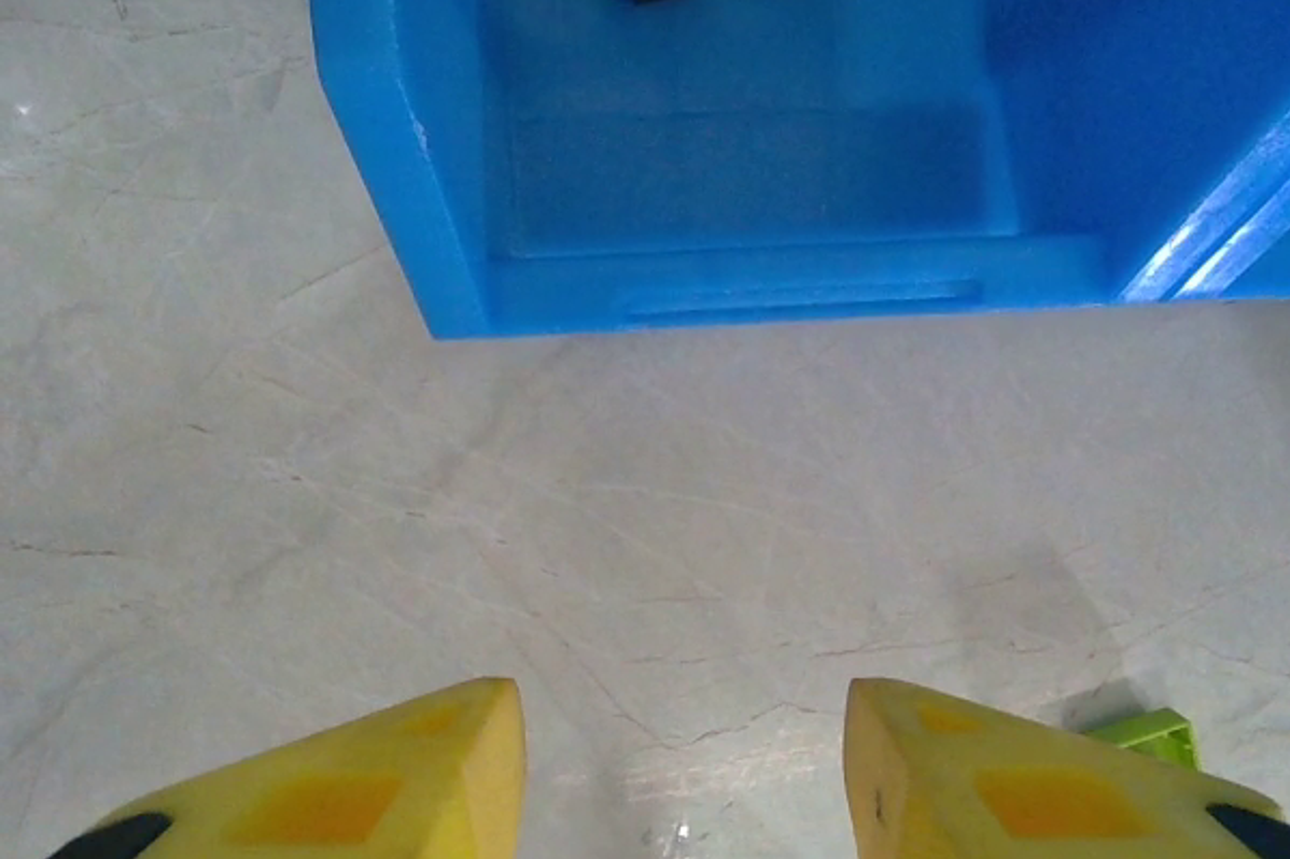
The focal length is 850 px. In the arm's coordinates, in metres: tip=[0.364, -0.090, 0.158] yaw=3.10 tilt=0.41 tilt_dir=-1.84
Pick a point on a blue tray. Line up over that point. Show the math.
Blue tray: at (983, 95)
Spot straight below the gripper: (629, 508)
Error right in the picture: about 0.095 m
Error up in the picture: about 0.109 m
Picture right, in the arm's axes = (cos(yaw), sin(yaw)) = (cos(3.10), sin(3.10)) = (-0.999, 0.042)
Picture up, in the arm's axes = (-sin(yaw), cos(yaw)) = (-0.042, -0.999)
Move = error right * picture right + error up * picture up = 0.095 * (-0.999, 0.042) + 0.109 * (-0.042, -0.999) = (-0.099, -0.105) m
New position = tip + move = (0.364, -0.090) + (-0.099, -0.105) = (0.265, -0.195) m
Distance to move = sqrt((-0.099)^2 + (-0.105)^2) = 0.144 m
Lined up before moving (within 0.02 m)? 0.144 >= 0.02, so no
